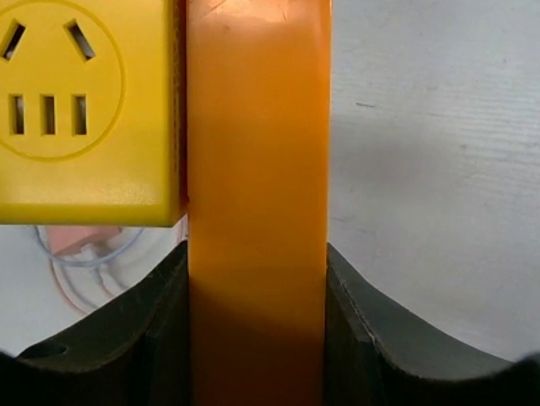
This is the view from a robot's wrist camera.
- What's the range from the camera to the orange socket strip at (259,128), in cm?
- Depth: 10.6 cm.
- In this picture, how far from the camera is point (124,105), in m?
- Looks like 0.098 m.
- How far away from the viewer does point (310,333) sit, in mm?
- That's 115 mm.
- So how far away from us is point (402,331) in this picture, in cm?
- The depth is 8.4 cm.
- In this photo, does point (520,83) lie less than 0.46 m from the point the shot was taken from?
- yes
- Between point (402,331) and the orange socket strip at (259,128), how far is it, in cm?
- roughly 4.8 cm
